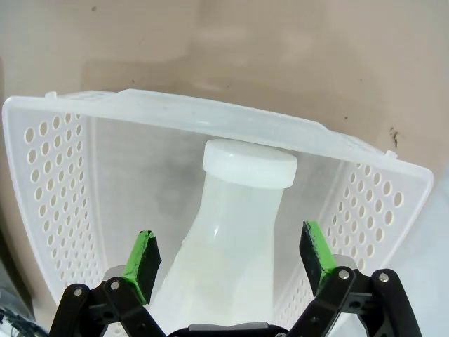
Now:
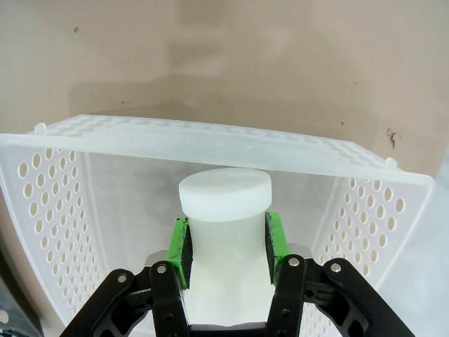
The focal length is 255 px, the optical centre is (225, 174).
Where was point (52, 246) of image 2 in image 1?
[50, 216]
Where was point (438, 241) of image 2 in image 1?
[436, 249]
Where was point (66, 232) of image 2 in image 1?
[65, 204]
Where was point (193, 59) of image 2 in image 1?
[204, 44]
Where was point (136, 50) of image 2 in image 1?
[150, 31]
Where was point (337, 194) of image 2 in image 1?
[336, 189]
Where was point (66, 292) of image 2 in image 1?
[59, 265]
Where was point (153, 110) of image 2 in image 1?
[161, 90]
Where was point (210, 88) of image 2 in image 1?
[218, 72]
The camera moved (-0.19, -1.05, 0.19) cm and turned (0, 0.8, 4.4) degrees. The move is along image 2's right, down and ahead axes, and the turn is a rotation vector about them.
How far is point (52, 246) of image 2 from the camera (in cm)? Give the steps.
Match in image 1: (50, 216)
Lens distortion: too large to triangulate
Depth ≈ 13.4 cm
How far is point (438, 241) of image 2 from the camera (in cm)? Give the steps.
Match in image 1: (436, 249)
Lens distortion: too large to triangulate
Depth ≈ 22.0 cm
